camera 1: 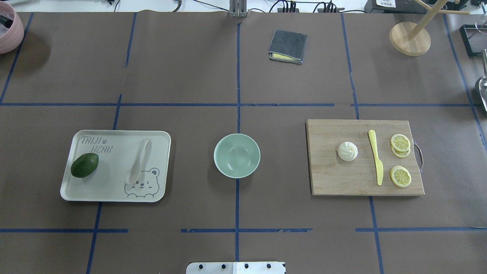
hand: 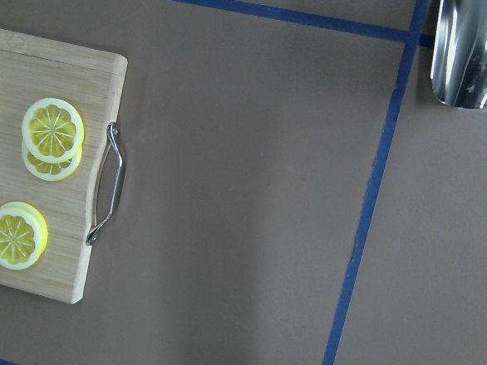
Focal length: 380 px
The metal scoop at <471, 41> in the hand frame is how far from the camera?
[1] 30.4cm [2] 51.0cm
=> [1] 30.4cm
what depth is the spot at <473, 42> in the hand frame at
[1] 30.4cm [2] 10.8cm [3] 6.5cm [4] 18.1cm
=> [1] 30.4cm
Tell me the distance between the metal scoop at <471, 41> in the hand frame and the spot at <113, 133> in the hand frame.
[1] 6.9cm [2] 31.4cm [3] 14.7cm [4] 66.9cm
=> [2] 31.4cm
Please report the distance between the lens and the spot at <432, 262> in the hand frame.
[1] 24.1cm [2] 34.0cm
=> [2] 34.0cm
